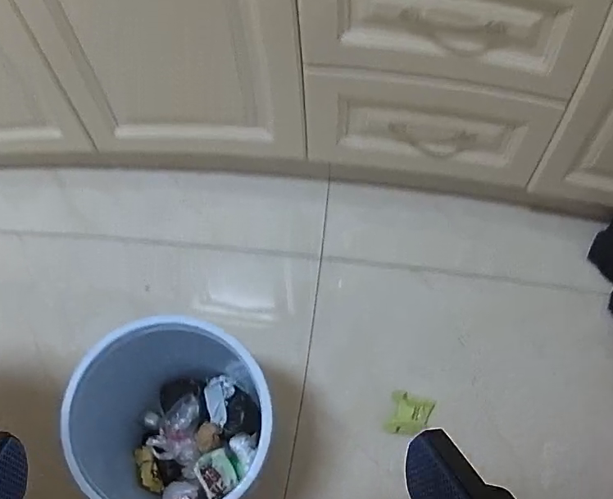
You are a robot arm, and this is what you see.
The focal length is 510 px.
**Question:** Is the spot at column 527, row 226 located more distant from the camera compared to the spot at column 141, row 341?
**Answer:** Yes

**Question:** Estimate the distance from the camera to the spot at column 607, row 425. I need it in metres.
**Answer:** The camera is 0.735 meters from the spot at column 607, row 425.

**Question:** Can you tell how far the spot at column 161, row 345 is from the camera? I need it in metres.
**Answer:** Roughly 0.592 meters from the viewpoint.

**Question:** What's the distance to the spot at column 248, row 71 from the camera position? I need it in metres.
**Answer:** Around 0.680 meters.

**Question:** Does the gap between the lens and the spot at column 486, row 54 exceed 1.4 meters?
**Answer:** No

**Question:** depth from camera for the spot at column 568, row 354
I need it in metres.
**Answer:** Looks like 0.790 meters.

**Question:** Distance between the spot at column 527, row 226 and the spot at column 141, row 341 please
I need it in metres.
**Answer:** Looks like 0.711 meters.

